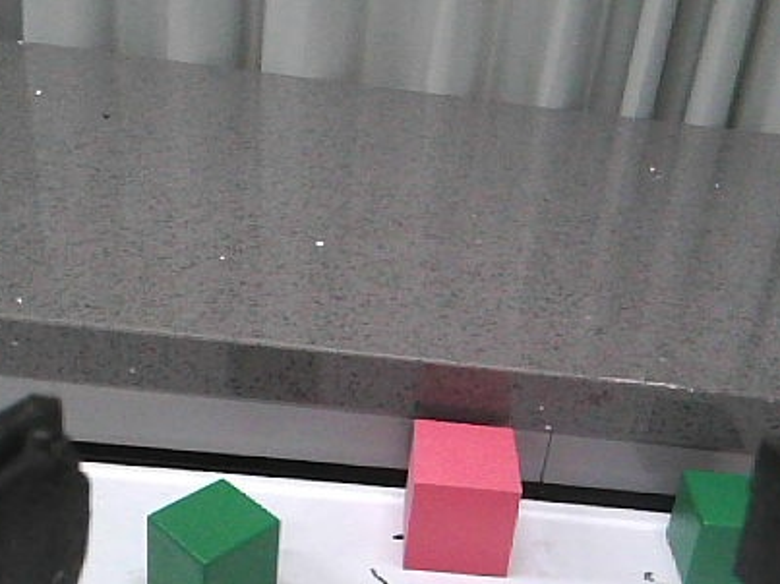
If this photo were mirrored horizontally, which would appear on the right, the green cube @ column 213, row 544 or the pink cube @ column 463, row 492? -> the green cube
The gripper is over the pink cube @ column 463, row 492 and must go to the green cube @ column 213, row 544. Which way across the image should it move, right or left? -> left
